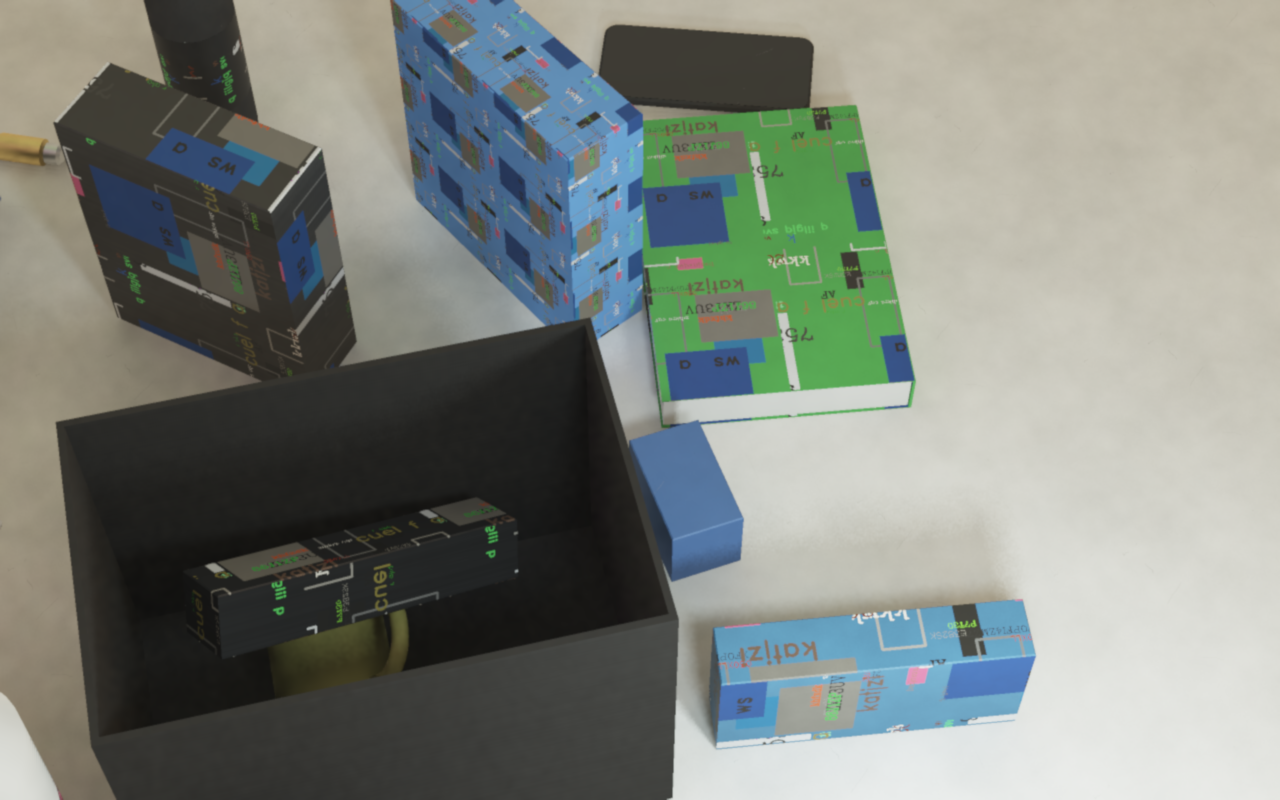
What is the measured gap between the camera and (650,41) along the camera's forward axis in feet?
5.316

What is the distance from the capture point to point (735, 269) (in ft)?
4.806

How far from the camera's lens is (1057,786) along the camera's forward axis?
4.199ft

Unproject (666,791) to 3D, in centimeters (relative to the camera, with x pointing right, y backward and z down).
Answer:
(1.6, -126.5, 23.2)

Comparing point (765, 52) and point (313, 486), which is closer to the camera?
point (313, 486)

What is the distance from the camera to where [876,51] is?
162.6 cm

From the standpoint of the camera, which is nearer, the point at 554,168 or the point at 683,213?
the point at 554,168

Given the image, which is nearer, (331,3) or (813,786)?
(813,786)

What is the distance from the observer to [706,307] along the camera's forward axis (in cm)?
144.6

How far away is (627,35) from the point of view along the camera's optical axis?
162.4 centimetres

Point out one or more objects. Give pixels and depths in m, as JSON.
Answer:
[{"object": "book", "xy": [768, 269], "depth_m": 1.465}]

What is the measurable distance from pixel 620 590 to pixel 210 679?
26.1cm

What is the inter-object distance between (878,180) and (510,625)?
1.473 feet

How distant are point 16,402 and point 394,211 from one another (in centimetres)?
29.6

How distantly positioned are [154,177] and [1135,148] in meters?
0.715

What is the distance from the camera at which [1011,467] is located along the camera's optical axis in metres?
1.410

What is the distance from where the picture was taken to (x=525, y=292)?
1.471 m

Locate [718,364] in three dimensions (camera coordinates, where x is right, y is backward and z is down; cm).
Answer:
(5.2, -141.9, -2.4)
